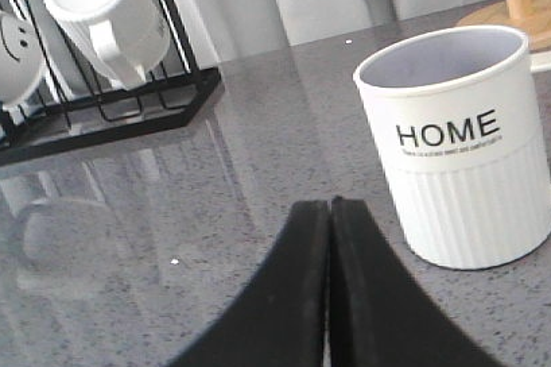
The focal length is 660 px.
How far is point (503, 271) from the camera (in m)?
0.311
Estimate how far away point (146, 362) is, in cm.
31.7
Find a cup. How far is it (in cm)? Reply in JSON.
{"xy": [449, 103], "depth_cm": 28.1}
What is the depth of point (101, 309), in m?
0.369
